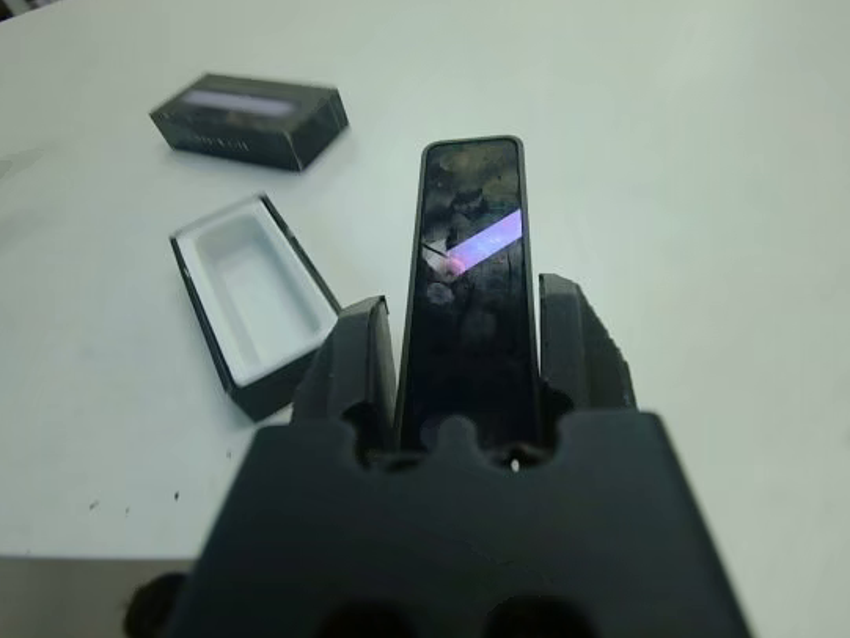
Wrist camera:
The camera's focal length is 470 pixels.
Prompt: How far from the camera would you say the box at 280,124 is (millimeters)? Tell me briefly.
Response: The depth of the box at 280,124 is 263 millimeters.

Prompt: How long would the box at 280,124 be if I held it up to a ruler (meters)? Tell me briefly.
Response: The object referred to as the box at 280,124 is roughly 0.120 meters long.

